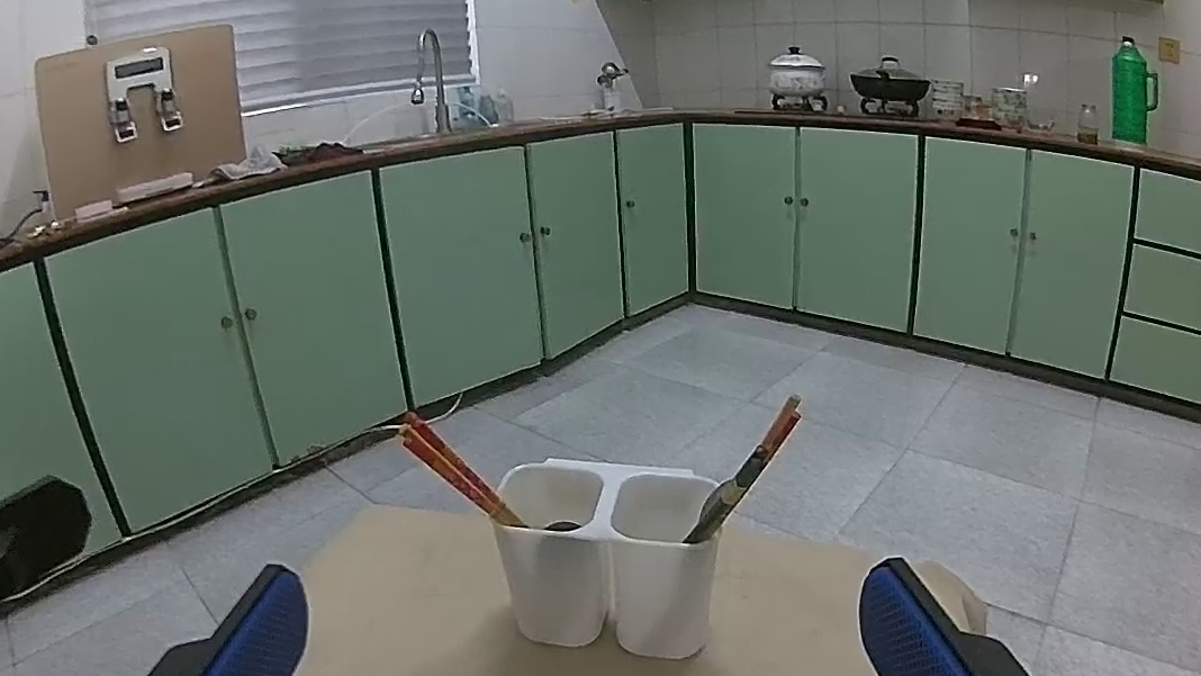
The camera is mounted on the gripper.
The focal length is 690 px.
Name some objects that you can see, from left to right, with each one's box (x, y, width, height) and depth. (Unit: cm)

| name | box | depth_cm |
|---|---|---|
| brown board | [35, 25, 211, 193] | 127.7 |
| wooden door | [46, 209, 226, 324] | 131.9 |
| wooden door | [219, 172, 187, 293] | 157.9 |
| wooden door | [380, 146, 162, 260] | 188.5 |
| red chopsticks | [400, 412, 126, 116] | 38.3 |
| wooden door | [527, 132, 97, 226] | 218.5 |
| wooden door | [615, 125, 74, 190] | 246.5 |
| wooden door | [692, 125, 104, 183] | 255.9 |
| white cooking pot | [769, 46, 58, 48] | 237.3 |
| wooden door | [796, 127, 123, 205] | 220.3 |
| wooden door | [913, 137, 114, 216] | 189.5 |
| wooden door | [1008, 150, 126, 228] | 166.5 |
| green thermos | [1112, 37, 46, 107] | 142.4 |

